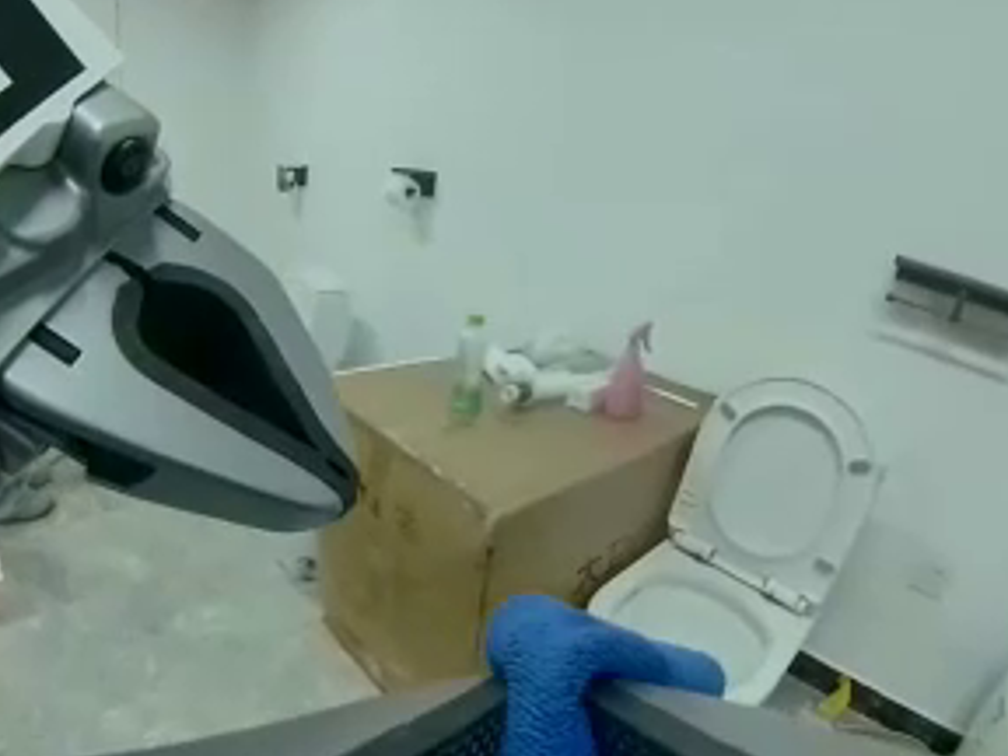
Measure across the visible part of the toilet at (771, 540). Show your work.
True size ≈ 37.4 cm
Edge pixels: (681, 484), (835, 580)
Size in pixels = sqrt((835 - 681)^2 + (580 - 484)^2) = 181 px
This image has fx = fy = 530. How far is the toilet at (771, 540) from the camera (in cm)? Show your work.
Distance from the camera = focal length * true size / size in pixels = 530 * 37.4 / 181 = 109.5 cm
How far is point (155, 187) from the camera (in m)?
0.14
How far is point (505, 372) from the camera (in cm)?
115.3
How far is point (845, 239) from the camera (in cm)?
105.8
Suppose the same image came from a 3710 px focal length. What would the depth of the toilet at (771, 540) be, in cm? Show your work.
Distance from the camera = focal length * true size / size in pixels = 3710 * 37.4 / 181 = 766.6 cm
